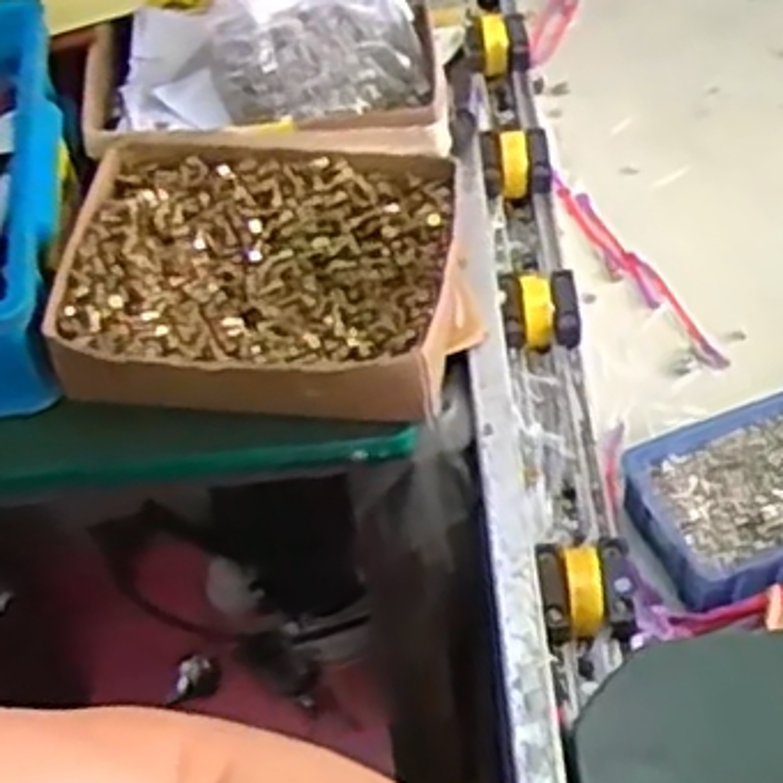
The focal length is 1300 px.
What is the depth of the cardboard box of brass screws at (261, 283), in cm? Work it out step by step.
Edge pixels: (46, 305), (479, 325)
Real size: about 25.1 cm
Size in pixels = sqrt((479 - 46)^2 + (325 - 305)^2) = 433 px
Depth = focal length * real size / size in pixels = 1300 * 25.1 / 433 = 75.4 cm
